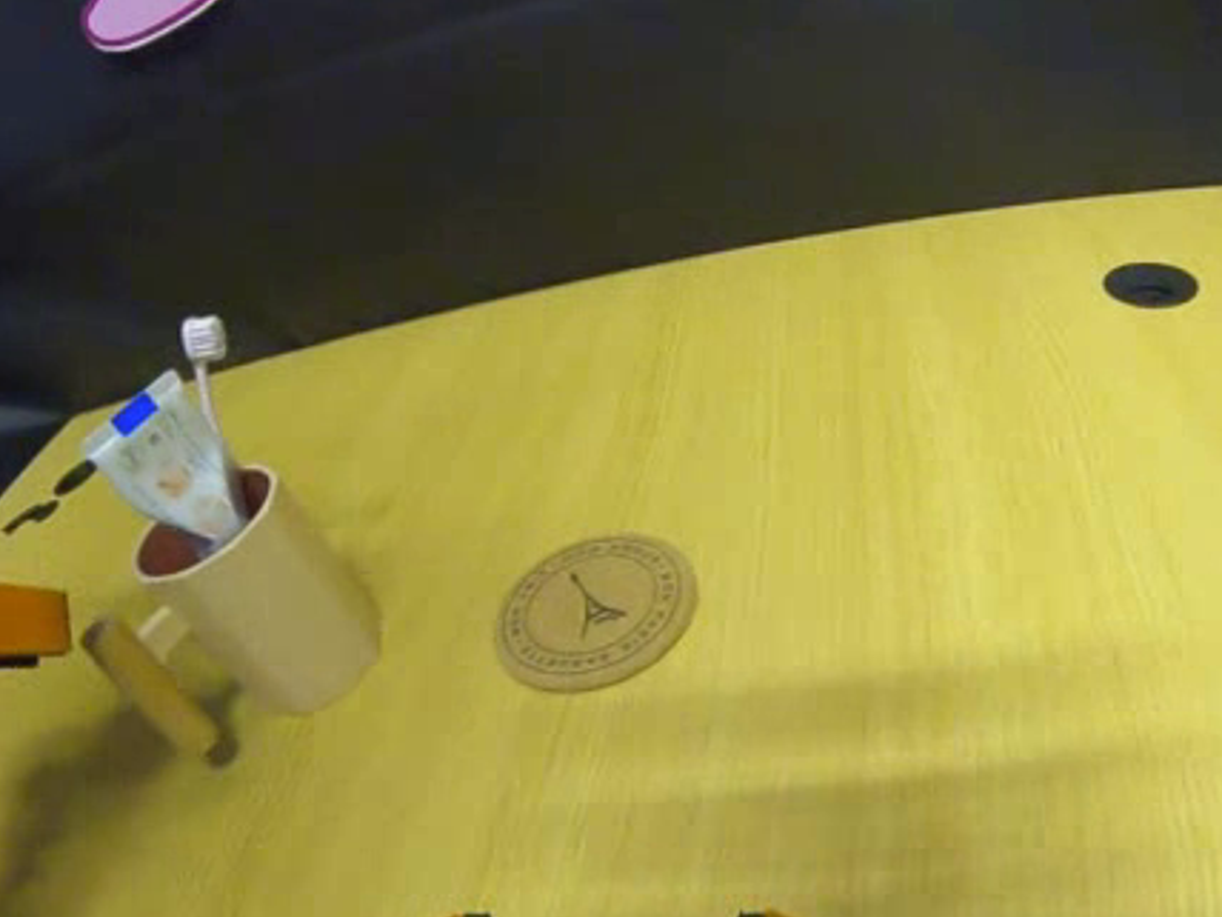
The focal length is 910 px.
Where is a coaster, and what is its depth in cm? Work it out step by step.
Location: (595, 612)
Opposite edges: (504, 658), (690, 565)
Size in the image = √((690 − 504)² + (658 − 565)²) = 208 px
Physical size ≈ 9.1 cm
Depth = focal length × physical size ÷ size in the image = 910 × 9.1 ÷ 208 = 39.8 cm
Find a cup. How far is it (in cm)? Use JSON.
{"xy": [275, 607], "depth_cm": 38.1}
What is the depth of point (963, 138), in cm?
50.3
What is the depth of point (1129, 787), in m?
0.233
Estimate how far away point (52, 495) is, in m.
0.764
